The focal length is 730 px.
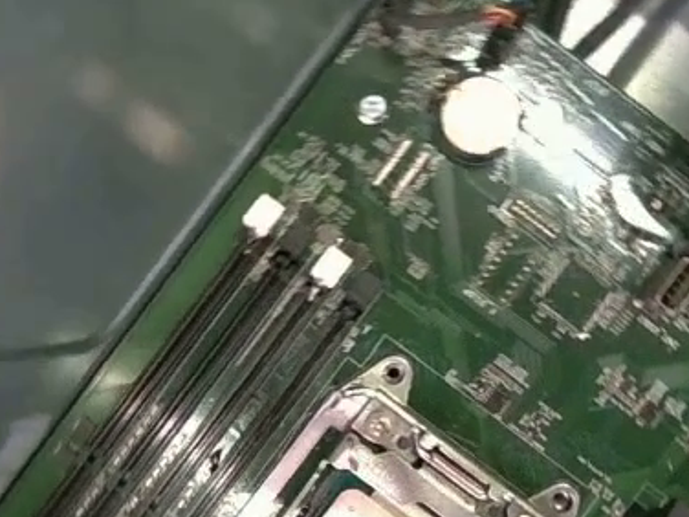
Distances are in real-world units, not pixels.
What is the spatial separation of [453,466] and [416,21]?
0.118 metres

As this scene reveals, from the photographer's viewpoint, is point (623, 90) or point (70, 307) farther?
point (623, 90)

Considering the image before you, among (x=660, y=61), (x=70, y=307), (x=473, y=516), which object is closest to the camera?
(x=70, y=307)

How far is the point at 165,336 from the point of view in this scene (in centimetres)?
19.2

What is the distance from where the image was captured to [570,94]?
0.641 feet

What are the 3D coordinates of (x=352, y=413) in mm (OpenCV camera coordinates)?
(2, 41, 188)

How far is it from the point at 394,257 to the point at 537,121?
5.2 centimetres

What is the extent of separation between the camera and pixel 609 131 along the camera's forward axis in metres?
0.194

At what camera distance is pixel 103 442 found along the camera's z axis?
0.191 metres

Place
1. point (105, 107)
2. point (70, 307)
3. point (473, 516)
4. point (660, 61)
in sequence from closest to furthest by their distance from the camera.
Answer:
point (105, 107)
point (70, 307)
point (473, 516)
point (660, 61)

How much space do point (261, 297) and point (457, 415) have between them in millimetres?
61

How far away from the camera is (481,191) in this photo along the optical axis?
0.194 metres

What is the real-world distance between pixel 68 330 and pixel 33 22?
0.304 feet

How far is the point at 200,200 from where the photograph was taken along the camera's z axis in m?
0.187

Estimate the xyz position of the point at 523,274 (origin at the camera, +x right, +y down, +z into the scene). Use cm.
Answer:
(4.8, 0.4, 19.3)

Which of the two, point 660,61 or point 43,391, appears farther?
point 660,61

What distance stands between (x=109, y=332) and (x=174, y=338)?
0.017 m

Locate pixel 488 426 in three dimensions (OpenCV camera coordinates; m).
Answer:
(0.038, 0.045, 0.190)

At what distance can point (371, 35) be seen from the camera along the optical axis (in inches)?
7.77

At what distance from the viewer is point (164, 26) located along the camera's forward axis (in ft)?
0.364

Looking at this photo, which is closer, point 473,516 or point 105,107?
point 105,107

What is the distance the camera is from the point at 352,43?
19.7 centimetres

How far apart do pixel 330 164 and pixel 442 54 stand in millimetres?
42
